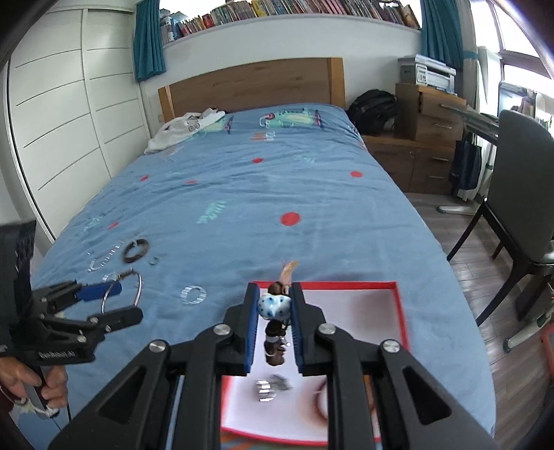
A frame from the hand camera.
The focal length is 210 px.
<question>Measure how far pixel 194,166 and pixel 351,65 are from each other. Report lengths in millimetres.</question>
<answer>roughly 1423 millimeters</answer>
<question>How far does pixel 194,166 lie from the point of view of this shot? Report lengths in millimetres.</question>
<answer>roughly 807 millimeters</answer>
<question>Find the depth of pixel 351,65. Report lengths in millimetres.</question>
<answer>roughly 1179 millimeters</answer>
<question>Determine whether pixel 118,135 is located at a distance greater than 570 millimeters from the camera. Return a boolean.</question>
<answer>true</answer>
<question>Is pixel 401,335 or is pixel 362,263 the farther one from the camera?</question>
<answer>pixel 362,263</answer>
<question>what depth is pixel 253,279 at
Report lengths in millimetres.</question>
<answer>roughly 339 millimeters</answer>
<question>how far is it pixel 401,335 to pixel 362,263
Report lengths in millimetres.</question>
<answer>roughly 145 millimeters</answer>
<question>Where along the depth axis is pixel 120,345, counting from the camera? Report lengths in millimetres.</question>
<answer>roughly 245 millimeters</answer>
